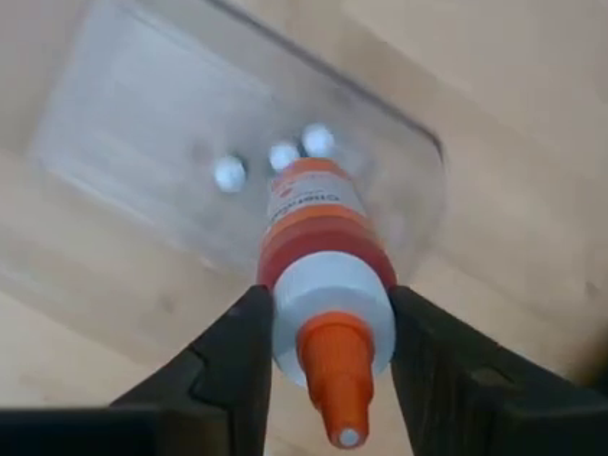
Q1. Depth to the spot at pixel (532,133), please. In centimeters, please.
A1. The depth is 31 cm.

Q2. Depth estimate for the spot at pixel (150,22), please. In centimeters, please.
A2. Estimated at 29 cm.

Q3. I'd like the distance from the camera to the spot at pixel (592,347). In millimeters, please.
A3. 347 mm or so.

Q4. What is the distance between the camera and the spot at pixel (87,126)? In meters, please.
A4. Roughly 0.30 m.

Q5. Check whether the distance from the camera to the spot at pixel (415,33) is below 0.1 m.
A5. No

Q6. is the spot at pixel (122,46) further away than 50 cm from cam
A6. No

